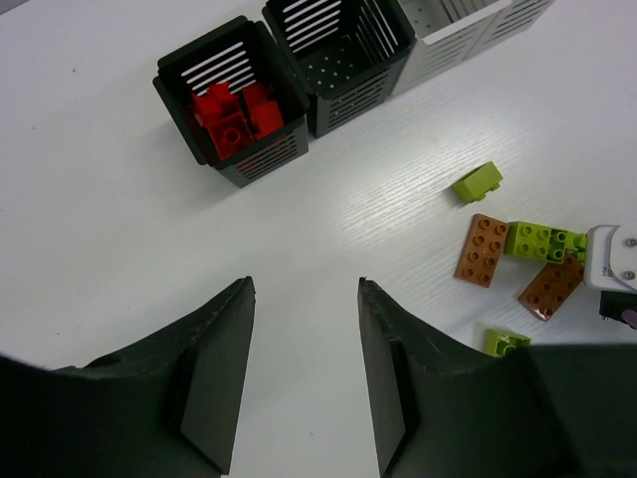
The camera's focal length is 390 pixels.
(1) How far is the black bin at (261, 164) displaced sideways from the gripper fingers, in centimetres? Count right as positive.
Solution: -4.2
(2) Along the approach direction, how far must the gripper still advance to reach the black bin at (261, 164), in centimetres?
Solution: 17.1
